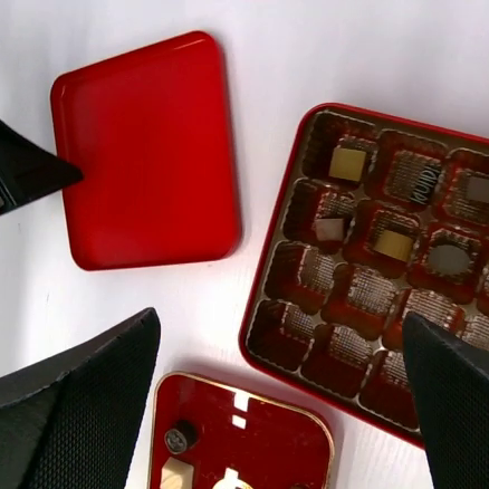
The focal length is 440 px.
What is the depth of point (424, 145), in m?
0.267
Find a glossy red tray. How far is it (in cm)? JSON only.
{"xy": [261, 446], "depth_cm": 37.0}
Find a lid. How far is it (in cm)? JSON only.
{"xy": [141, 116], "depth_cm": 38.2}
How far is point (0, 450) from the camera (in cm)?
6.6
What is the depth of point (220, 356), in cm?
37.8
